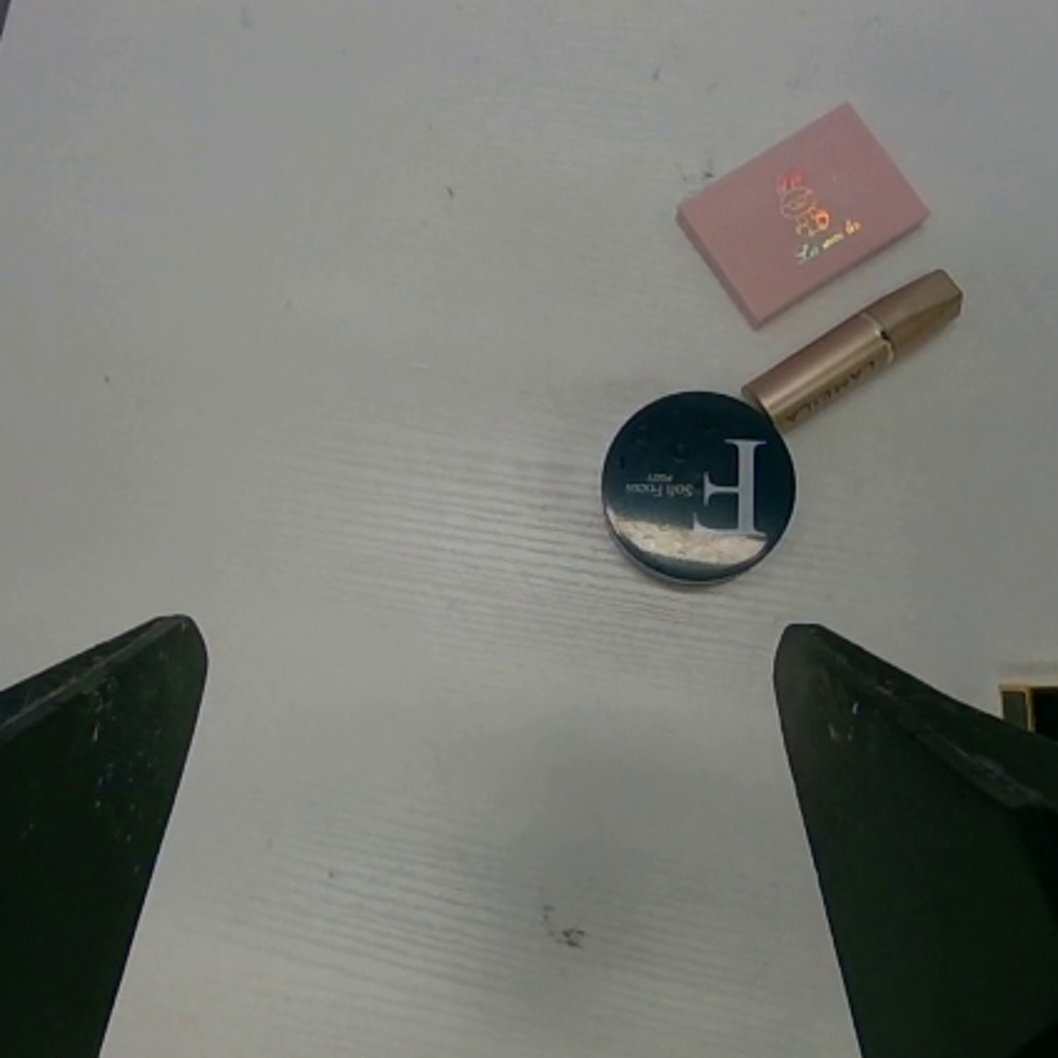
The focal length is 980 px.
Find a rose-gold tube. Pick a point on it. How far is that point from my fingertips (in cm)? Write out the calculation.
Where the fingertips would meet: at (487, 641), depth ≈ 14.9 cm
Rose-gold tube: at (852, 345), depth ≈ 32.8 cm
Ahead = object depth − fingertip depth = 32.8 − 14.9 = 17.9 cm
Right of the fingertips ≈ 11.6 cm
Down from the fingertips ≈ -7.9 cm
Straight-line distance = √(ahead² + right² + down²) = √(17.9² + 11.6² + (-7.9)²) = 22.7 cm
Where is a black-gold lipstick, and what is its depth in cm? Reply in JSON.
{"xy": [1054, 709], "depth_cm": 30.6}
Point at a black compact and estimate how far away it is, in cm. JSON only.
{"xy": [699, 487], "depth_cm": 31.7}
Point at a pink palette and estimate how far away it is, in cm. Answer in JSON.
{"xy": [804, 210], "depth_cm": 34.6}
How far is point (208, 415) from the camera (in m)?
0.360
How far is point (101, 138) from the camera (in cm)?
37.9
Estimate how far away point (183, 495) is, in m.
0.357
